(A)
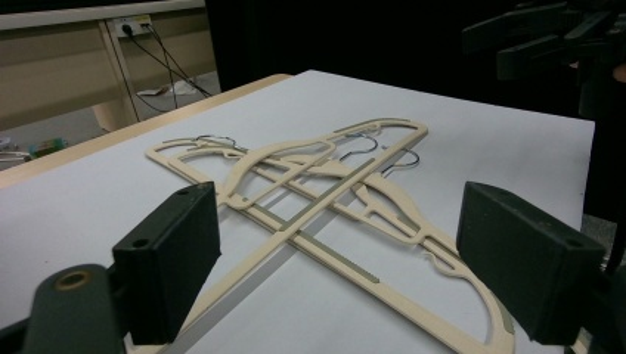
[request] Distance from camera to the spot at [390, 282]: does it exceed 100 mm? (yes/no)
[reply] yes
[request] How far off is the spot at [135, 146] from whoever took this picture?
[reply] ~422 mm
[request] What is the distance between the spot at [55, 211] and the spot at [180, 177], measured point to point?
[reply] ~119 mm
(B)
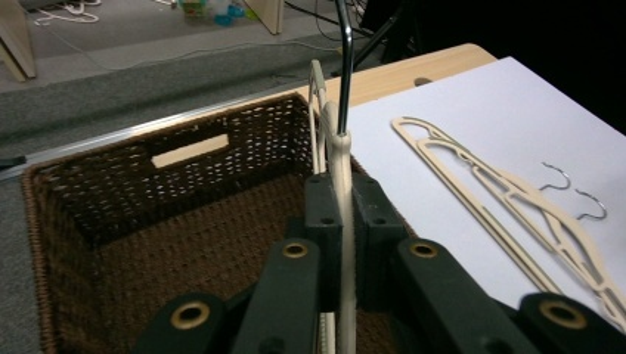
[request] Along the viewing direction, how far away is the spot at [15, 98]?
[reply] ~1247 mm
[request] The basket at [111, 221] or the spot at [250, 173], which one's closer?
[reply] the basket at [111, 221]
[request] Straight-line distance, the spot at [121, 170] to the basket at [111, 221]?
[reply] ~80 mm
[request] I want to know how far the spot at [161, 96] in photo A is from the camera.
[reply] ~2268 mm
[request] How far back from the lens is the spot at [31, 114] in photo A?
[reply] ~1318 mm
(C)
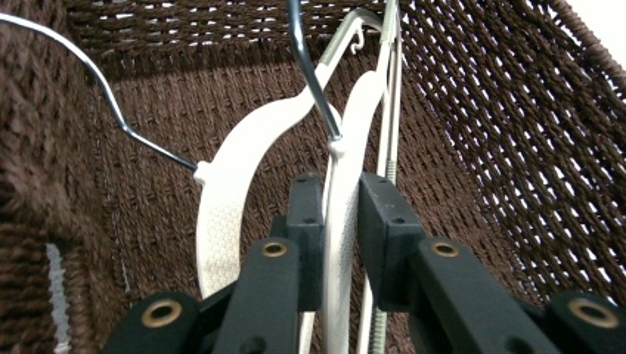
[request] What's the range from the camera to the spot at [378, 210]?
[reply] ~82 mm
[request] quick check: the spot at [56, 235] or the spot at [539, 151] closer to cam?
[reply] the spot at [56, 235]
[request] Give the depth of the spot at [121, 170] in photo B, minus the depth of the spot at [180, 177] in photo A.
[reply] -56 mm
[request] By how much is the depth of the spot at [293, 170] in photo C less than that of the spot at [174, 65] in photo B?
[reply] 1280 mm
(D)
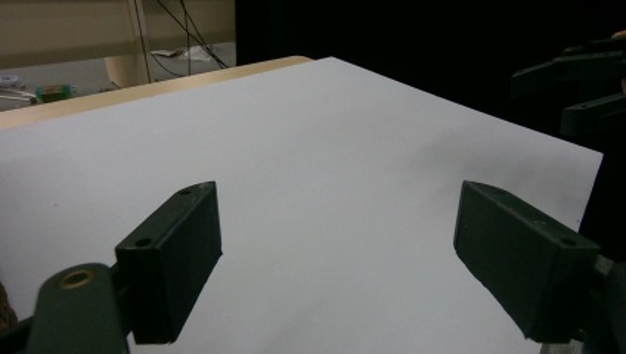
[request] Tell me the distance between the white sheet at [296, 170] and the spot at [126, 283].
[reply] ~280 mm
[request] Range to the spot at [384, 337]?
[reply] ~208 mm
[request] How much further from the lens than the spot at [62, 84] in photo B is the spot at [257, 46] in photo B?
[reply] ~372 mm
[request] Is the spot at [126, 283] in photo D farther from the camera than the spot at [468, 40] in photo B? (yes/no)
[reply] no
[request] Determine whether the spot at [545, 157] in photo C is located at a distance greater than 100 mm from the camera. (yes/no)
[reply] yes
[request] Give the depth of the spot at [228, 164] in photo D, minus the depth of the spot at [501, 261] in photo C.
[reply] 105 mm
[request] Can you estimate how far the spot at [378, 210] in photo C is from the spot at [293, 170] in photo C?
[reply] ~140 mm
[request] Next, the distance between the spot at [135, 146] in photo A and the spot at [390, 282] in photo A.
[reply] ~366 mm
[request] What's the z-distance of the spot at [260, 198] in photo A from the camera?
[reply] ~319 mm
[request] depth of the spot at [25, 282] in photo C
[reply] ~75 mm
